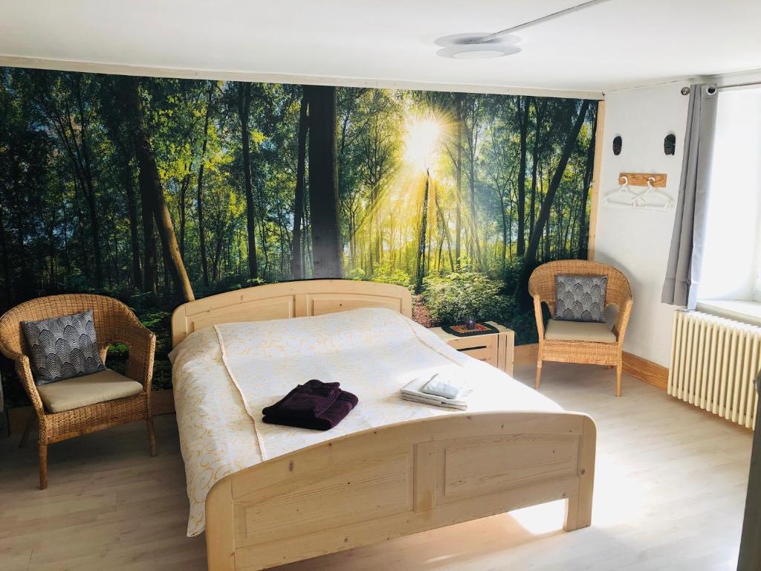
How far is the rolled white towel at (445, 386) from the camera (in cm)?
316.0
